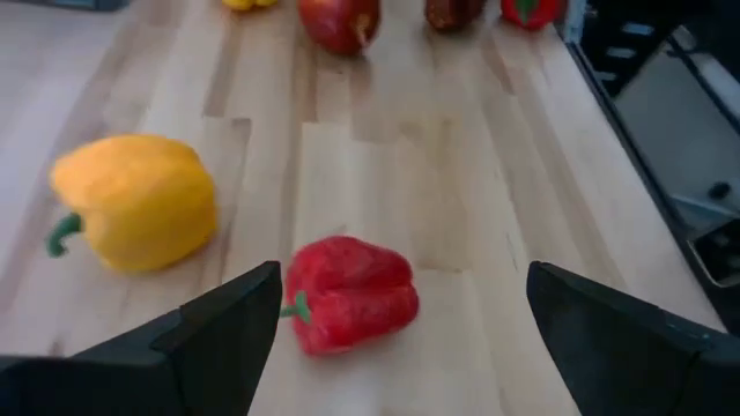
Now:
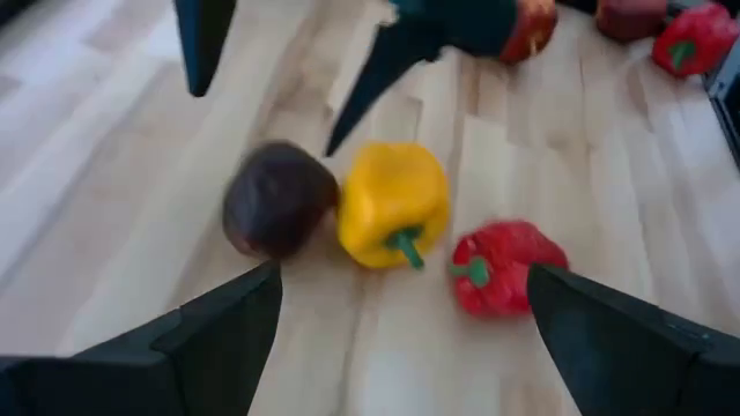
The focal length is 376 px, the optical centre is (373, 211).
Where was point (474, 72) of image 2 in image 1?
[310, 74]
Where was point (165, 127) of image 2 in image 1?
out of view
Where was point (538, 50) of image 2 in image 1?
[368, 38]
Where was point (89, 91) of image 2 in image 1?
out of view
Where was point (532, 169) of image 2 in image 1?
[383, 165]
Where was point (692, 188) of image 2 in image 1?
[559, 143]
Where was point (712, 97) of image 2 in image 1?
[568, 43]
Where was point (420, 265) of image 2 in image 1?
hidden
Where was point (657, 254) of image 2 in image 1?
[529, 224]
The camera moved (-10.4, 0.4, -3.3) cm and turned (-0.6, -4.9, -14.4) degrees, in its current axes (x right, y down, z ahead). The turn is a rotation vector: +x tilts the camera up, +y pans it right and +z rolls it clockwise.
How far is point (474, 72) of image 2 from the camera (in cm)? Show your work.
In image 1: (310, 74)
Lens distortion: small
Corrected for the turn = (310, 74) rotated by (0.6, 4.9, 14.4) degrees = (378, 63)
Disparity in x = 378 - 474 = -96 px
Pixels from centre = 378 - 373 = 5 px
Depth = (focal length · move right - pixels from centre · move ahead) / disparity = (376 · (-10.4) - 5 · (-3.3)) / (-96) = (-3910.4 - (-16.5)) / (-96) = -3893.9 / (-96) = 40.6 cm
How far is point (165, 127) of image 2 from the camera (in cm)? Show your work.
In image 1: out of view, so can't triangulate
Depth ≈ 29.6 cm
